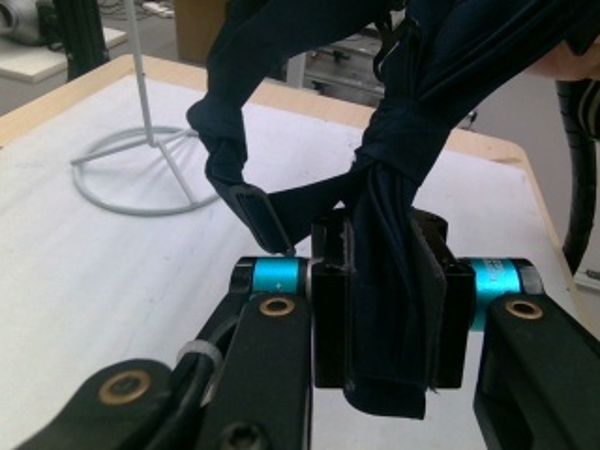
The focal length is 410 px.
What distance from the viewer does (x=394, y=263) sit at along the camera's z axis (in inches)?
3.33

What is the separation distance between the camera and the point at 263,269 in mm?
87

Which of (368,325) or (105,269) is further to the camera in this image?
(105,269)

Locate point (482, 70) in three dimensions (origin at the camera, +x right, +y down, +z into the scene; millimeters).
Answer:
(39, -33, 84)

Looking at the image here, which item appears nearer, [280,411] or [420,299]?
[280,411]

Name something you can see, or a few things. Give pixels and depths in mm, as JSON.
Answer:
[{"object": "dark navy cloth", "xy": [389, 188], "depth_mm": 87}]

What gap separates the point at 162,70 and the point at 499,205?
1.503 feet

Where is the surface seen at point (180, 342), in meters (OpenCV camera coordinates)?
(-0.071, 0.071, 0.253)

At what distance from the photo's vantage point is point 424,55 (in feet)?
0.283

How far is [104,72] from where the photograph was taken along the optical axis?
544mm

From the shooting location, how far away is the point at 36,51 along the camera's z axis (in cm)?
194.7

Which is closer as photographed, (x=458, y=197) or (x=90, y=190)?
(x=90, y=190)

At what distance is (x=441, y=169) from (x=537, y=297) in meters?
0.401

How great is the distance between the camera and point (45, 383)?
0.745 feet

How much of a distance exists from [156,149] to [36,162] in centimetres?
9.7

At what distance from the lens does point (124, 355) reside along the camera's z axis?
0.243 meters

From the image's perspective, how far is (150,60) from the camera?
58.1cm

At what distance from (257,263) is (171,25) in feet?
9.320
